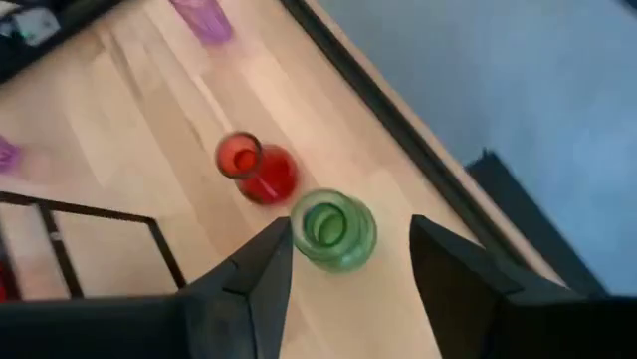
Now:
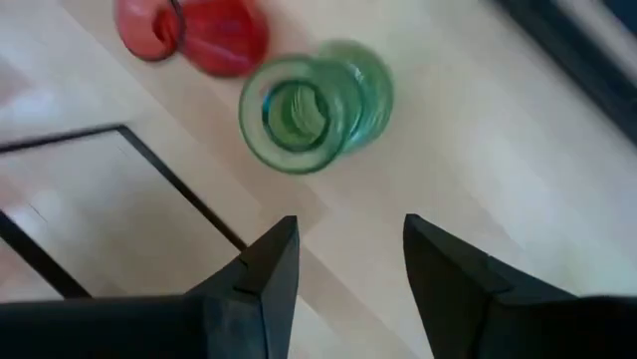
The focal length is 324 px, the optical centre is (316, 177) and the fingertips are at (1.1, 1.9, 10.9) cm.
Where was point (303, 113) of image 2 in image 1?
[323, 227]
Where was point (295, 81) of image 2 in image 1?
[333, 206]
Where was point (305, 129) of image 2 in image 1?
[322, 237]
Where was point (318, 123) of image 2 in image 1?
[334, 234]
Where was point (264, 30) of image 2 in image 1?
[293, 179]
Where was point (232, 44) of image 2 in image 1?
[273, 183]
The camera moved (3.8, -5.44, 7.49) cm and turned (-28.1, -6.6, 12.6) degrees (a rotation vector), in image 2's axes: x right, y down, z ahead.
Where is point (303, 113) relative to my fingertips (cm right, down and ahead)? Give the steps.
In image 1: (323, 227)
Lens distortion: small
With the camera's turn undone = (323, 227) rotated by (28.1, 6.6, -12.6) degrees = (355, 57)
Parallax in y = 57 − 113 = -56 px
Pixels from centre = 57 − 177 = -120 px
Depth = (focal length × move down − pixels from centre × move ahead) / parallax = (324 × (-5.44) − (-120) × 7.49) / (-56) = (-1762.56 − (-898.8)) / (-56) = -863.76 / (-56) = 15.4 cm
Right of the camera = (x − centre x) × depth / focal length = (303 − 316) × 15.4 / 324 = -0.6 cm
Down from the camera = (y − centre y) × depth / focal length = (113 − 177) × 15.4 / 324 = -3.0 cm
From the fingertips = (right, down, depth) − fingertips = (-0.6, -3.0, 15.4) − (1.1, 1.9, 10.9) = (-1.7, -4.9, 4.5) cm
Would the fingertips close on that exact spot? no
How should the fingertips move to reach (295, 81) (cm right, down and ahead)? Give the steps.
In image 1: (333, 206)
Lens distortion: small
With the camera's turn undone = (333, 206) rotated by (28.1, 6.6, -12.6) degrees = (362, 30)
Parallax in x = 362 − 295 = 67 px
Pixels from centre = 362 − 316 = 46 px
Depth = (focal length × move right − pixels from centre × move ahead) / parallax = (324 × 3.8 − 46 × 7.49) / 67 = (1231.2 − 344.54) / 67 = 886.66 / 67 = 13.2 cm
Right of the camera = (x − centre x) × depth / focal length = (295 − 316) × 13.2 / 324 = -0.9 cm
Down from the camera = (y − centre y) × depth / focal length = (81 − 177) × 13.2 / 324 = -3.9 cm
From the fingertips = (right, down, depth) − fingertips = (-0.9, -3.9, 13.2) − (1.1, 1.9, 10.9) = (-2.0, -5.8, 2.3) cm
Would the fingertips close on that exact spot? no
